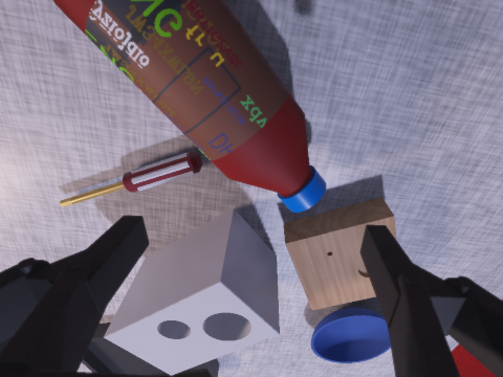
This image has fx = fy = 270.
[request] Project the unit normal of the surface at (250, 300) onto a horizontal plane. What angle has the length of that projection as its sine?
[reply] 89°
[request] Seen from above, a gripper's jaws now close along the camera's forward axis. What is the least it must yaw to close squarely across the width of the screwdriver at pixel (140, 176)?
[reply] 20°
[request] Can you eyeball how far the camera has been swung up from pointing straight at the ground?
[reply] 31°
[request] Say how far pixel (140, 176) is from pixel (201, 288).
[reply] 3 in
